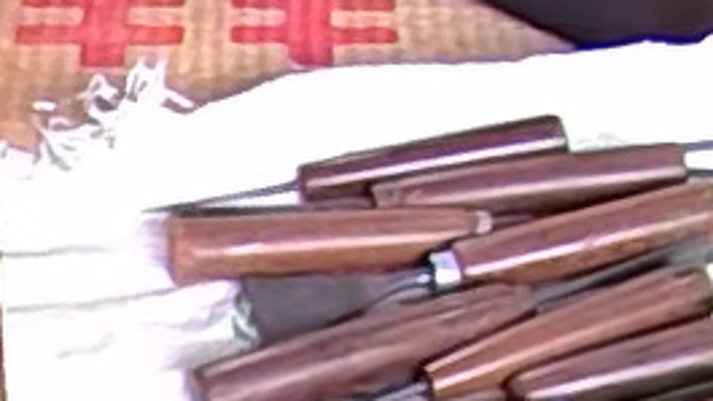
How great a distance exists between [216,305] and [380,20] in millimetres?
197

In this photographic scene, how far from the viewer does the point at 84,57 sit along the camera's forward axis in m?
0.64

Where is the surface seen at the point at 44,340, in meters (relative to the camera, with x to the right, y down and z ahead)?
(-0.105, 0.047, 0.509)

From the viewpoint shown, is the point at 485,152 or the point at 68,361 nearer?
the point at 68,361

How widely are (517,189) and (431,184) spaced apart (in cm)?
3.2

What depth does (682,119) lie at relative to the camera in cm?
58.7

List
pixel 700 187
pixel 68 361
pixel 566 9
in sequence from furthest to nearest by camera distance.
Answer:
pixel 566 9 > pixel 700 187 > pixel 68 361

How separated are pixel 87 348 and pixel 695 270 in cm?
21.2

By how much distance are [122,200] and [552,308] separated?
0.17m

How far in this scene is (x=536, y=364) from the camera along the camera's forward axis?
0.50 m

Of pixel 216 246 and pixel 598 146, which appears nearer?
pixel 216 246

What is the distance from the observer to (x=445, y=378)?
1.633 ft

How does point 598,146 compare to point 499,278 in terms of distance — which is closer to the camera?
point 499,278

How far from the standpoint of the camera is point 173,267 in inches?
21.22

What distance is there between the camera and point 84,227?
55.3 cm

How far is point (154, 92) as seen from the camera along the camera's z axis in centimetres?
57.3

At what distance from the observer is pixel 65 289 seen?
0.54 meters

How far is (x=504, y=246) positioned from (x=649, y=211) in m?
0.06

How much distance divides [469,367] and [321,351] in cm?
4.9

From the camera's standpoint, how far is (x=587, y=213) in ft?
1.80

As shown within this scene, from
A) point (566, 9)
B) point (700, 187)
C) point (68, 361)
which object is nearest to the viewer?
point (68, 361)

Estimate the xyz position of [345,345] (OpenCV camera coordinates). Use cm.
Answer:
(-0.4, 4.8, 50.0)

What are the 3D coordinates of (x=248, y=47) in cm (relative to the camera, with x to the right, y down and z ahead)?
(-4.8, -6.8, 66.0)
